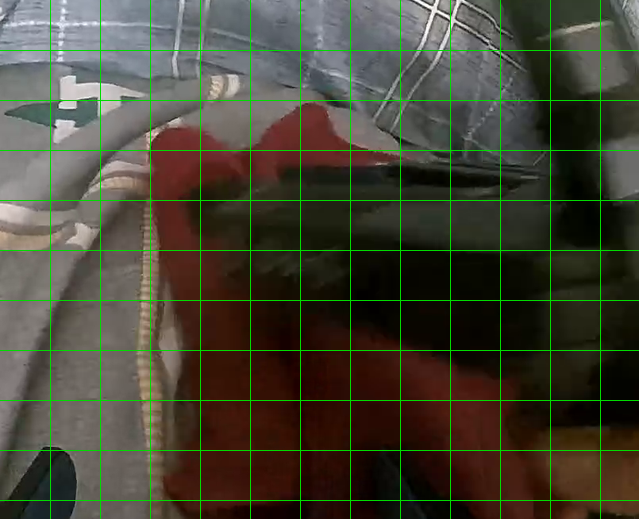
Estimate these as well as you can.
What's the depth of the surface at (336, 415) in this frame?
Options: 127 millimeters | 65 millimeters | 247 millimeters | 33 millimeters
127 millimeters
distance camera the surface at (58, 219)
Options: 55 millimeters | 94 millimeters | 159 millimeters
159 millimeters
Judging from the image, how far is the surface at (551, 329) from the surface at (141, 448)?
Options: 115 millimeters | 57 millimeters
115 millimeters
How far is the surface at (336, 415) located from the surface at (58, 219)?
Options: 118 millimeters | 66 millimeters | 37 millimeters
118 millimeters
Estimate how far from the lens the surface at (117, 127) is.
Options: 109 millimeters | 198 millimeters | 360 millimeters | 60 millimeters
198 millimeters
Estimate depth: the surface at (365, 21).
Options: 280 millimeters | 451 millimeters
280 millimeters
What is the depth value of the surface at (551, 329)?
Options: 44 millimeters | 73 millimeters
73 millimeters
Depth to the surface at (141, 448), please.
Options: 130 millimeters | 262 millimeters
130 millimeters
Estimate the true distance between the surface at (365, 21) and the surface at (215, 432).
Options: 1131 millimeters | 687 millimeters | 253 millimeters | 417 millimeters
253 millimeters
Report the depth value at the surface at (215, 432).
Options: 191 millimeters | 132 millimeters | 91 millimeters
132 millimeters
